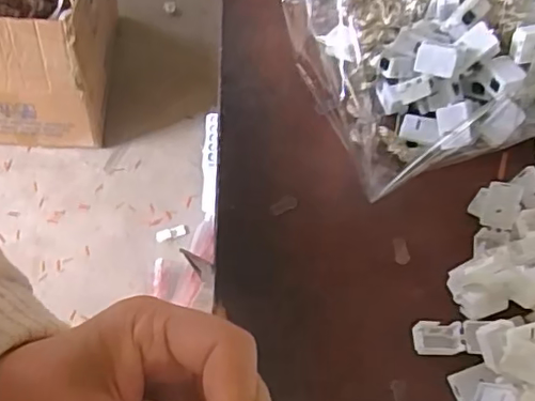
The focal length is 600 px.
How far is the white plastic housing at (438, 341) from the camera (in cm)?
35.1
